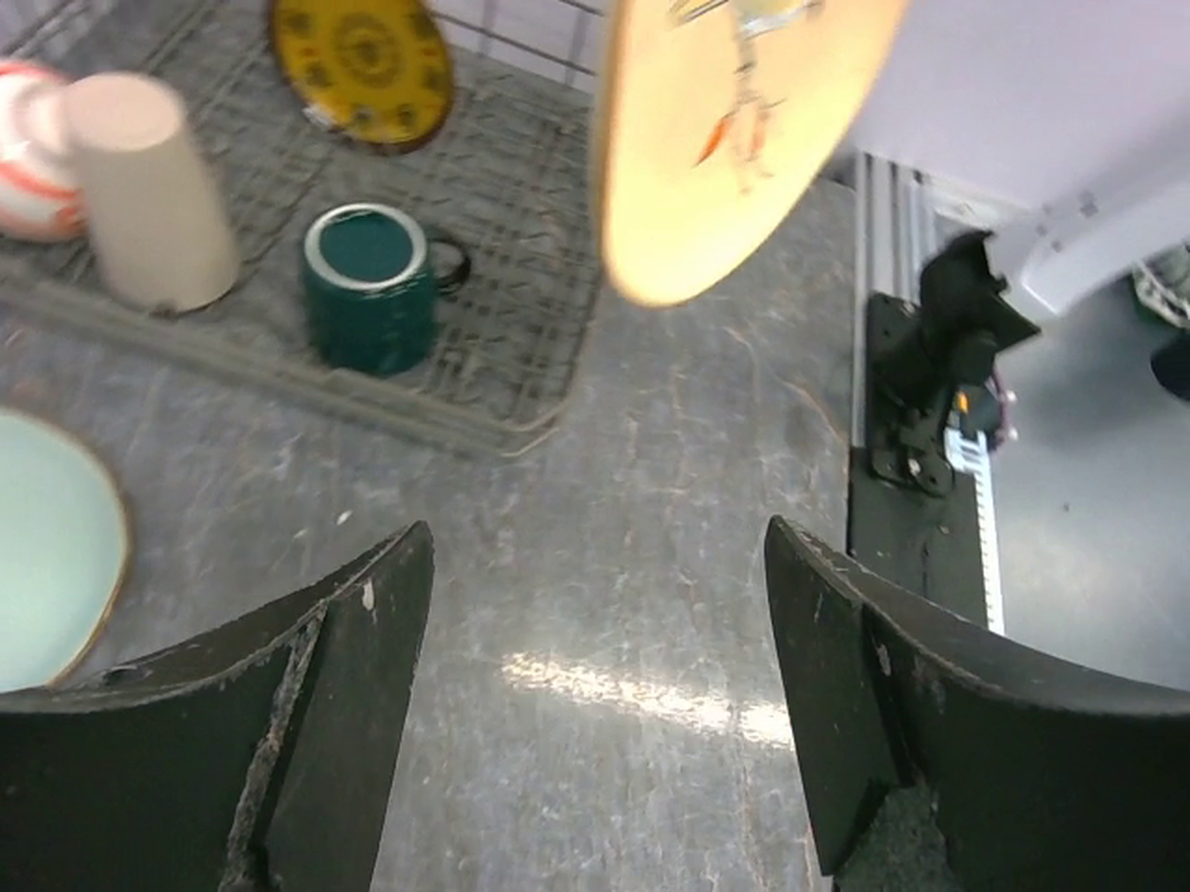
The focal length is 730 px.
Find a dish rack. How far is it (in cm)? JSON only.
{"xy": [497, 177], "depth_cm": 63.6}
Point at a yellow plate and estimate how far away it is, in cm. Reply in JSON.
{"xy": [365, 64], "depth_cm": 57.3}
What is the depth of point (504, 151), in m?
0.653
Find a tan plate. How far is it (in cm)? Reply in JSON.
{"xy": [709, 144], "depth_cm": 28.4}
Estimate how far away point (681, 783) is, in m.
0.443
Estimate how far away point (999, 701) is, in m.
0.061
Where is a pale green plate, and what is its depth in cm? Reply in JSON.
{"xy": [64, 515], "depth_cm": 41.1}
